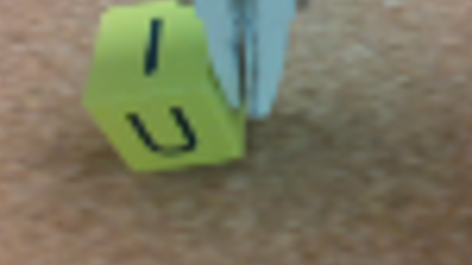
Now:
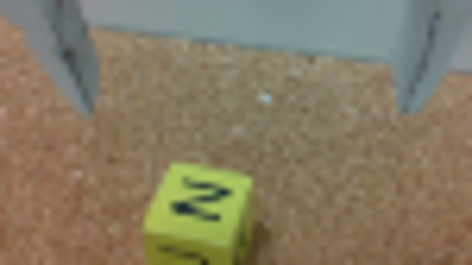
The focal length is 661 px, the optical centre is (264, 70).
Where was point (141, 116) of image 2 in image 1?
out of view
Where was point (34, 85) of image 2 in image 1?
out of view
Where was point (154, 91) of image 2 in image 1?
out of view
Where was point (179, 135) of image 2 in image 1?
out of view
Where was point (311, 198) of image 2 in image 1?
hidden
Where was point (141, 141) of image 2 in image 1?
out of view
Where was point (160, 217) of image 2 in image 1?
out of view
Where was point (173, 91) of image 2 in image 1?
out of view
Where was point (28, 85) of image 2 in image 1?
out of view
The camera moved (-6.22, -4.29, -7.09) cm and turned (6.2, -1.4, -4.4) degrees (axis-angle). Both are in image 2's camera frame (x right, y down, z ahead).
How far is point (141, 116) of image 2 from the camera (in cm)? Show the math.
Match in image 1: out of view, so can't triangulate
Depth by eye ≈ 33.5 cm
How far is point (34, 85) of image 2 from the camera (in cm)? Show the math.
Match in image 1: out of view, so can't triangulate
Depth by eye ≈ 35.0 cm
